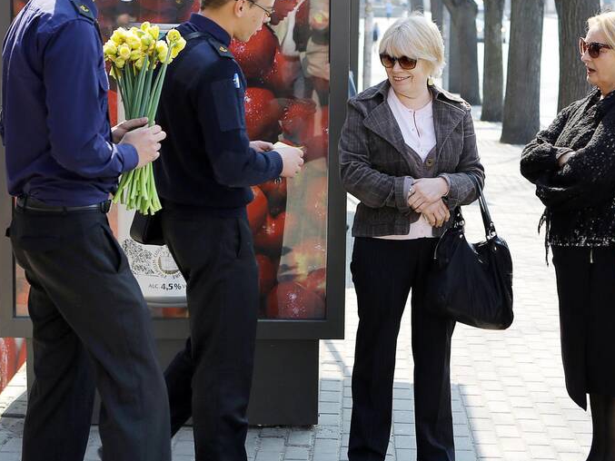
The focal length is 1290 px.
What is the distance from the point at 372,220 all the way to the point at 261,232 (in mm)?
778

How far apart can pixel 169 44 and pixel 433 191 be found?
3.60 ft

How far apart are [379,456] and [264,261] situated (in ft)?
3.12

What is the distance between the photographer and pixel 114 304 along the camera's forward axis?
348 cm

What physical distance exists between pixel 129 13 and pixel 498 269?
1.76 m

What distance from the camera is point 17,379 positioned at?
20.3 ft

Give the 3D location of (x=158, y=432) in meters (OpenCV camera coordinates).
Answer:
(-0.41, 0.56, 3.64)

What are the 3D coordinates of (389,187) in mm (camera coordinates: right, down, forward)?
(280, -148, 4427)

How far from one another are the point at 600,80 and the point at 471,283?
0.82 m

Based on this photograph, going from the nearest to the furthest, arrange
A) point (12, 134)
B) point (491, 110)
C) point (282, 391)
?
1. point (12, 134)
2. point (282, 391)
3. point (491, 110)

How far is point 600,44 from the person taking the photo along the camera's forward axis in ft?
14.1

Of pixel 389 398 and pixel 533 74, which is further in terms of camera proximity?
pixel 533 74

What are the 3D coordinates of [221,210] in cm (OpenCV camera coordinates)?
(-27, -6, 412)

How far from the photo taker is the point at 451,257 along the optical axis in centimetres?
447

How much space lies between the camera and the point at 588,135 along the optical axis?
173 inches

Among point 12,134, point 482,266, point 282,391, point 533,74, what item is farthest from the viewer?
point 533,74

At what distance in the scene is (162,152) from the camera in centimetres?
414

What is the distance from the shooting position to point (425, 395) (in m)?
4.72

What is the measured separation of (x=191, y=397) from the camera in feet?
14.5

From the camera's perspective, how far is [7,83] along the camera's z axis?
11.2 feet

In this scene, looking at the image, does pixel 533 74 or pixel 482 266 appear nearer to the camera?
pixel 482 266

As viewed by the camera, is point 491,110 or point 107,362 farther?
point 491,110

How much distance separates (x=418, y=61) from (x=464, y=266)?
73cm
